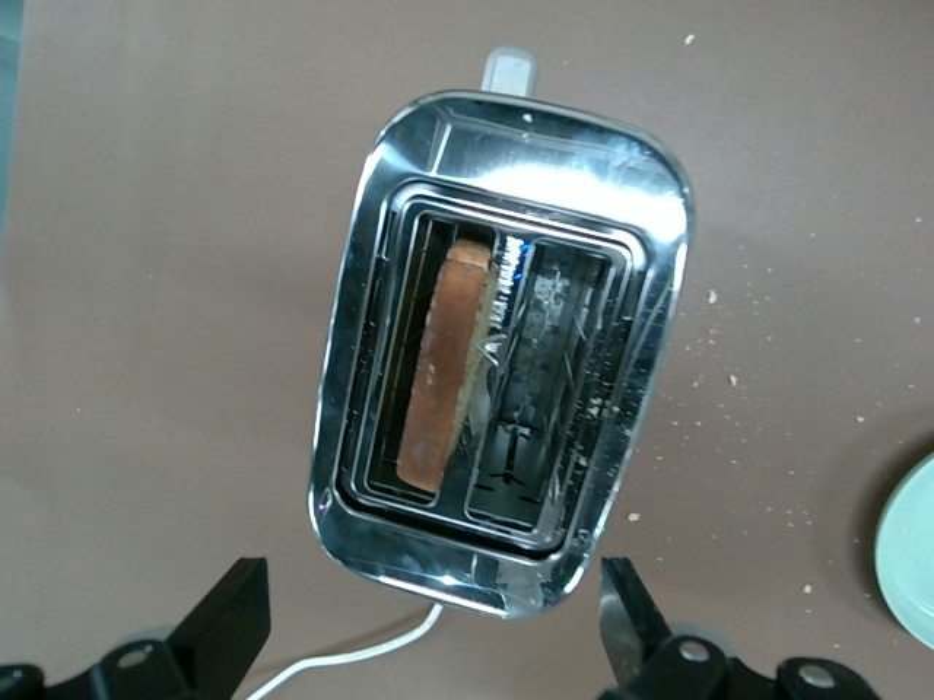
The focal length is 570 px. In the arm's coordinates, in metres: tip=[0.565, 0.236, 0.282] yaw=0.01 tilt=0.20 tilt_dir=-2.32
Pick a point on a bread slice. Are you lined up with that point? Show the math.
Bread slice: at (464, 290)
Spot straight below the gripper: (482, 433)
Gap right in the image ≈ -0.002 m
Gap up in the image ≈ 0.072 m
Image right, in the arm's axes = (cos(yaw), sin(yaw)) = (cos(0.01), sin(0.01)) = (1.000, 0.010)
Image up, in the arm's axes = (-sin(yaw), cos(yaw)) = (-0.010, 1.000)
Move = gap right × image right + gap up × image up = -0.002 × (1.000, 0.010) + 0.072 × (-0.010, 1.000) = (-0.003, 0.072) m
Target = tip + move = (0.565, 0.236) + (-0.003, 0.072) = (0.562, 0.308) m
Distance to move = √((-0.003)² + 0.072²) = 0.072 m
Lined up (within 0.02 m)? 0.072 ≥ 0.02, so no
